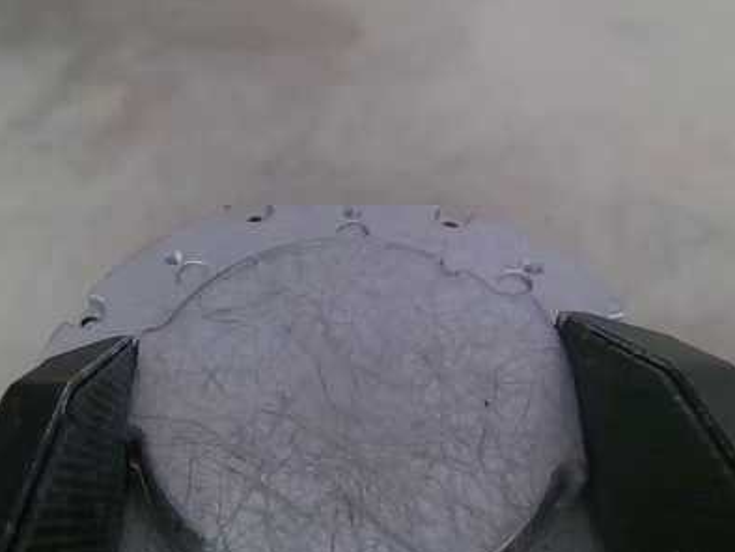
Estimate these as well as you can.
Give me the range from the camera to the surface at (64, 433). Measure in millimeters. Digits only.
68
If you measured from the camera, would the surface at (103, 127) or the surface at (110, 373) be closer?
surface at (110, 373)
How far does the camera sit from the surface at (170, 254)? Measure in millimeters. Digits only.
114
